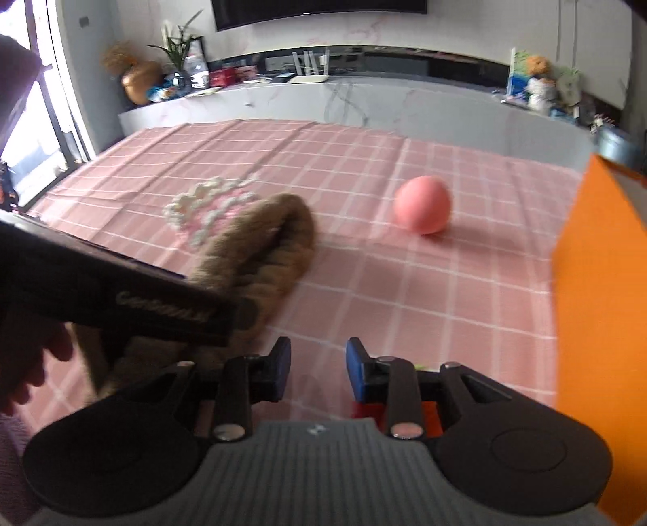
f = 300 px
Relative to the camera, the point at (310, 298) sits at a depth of 224 mm.
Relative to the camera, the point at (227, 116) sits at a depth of 1569 mm.
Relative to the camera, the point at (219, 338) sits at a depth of 113 mm.
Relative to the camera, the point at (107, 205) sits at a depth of 384 mm.
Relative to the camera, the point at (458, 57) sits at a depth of 1102 mm.
